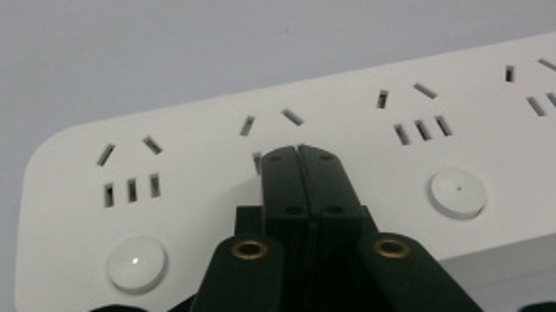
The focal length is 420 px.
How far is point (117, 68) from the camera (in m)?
0.19
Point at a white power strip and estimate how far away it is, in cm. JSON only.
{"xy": [502, 142], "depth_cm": 11.8}
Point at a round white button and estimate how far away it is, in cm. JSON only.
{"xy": [456, 190], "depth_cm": 10.9}
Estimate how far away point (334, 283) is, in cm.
8.2
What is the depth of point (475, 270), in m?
0.12
